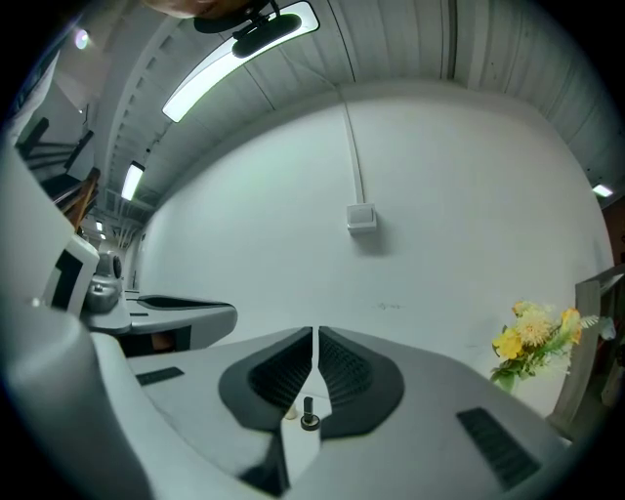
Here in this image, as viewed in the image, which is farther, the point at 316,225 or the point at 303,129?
the point at 303,129

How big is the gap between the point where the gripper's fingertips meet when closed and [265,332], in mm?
476

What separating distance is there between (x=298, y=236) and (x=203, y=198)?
93.7 centimetres

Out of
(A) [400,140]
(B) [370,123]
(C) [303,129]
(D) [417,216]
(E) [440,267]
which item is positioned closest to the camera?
(E) [440,267]

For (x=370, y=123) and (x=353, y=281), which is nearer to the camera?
(x=353, y=281)

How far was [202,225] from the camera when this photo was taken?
0.820 m

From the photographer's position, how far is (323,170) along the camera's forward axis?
56.2 centimetres

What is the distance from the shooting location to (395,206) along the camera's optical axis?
1.394 feet

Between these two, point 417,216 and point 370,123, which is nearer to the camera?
point 417,216

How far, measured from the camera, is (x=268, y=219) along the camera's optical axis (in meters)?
0.601

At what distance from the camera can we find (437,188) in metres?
0.381

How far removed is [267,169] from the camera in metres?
0.703

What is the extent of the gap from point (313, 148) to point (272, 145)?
1.059 feet

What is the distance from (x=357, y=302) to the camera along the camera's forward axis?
39.9 centimetres

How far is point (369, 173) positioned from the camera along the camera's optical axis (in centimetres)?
48.4

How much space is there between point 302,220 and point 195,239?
0.786 m

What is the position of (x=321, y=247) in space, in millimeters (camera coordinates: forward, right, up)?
(481, 24, 11)

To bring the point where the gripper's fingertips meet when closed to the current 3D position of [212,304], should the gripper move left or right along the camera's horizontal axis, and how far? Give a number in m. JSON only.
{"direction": "left", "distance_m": 0.092}

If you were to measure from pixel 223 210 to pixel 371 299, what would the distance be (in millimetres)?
865

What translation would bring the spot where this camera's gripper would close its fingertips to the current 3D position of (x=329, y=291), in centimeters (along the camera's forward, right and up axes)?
(33.0, 5.3, -7.0)

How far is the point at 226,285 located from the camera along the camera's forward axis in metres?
0.604

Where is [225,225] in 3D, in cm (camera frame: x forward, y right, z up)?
(71.4, -47.8, 13.8)

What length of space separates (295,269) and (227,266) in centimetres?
37.0

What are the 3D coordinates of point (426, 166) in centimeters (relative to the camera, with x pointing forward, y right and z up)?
(41.1, 40.0, 30.3)

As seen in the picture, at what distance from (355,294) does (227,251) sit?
0.610 meters

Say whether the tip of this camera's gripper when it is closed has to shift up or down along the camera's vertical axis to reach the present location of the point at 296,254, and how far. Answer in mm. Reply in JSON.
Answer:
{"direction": "up", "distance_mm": 41}

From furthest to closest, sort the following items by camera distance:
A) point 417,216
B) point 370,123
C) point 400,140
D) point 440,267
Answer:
point 370,123 > point 400,140 > point 417,216 > point 440,267
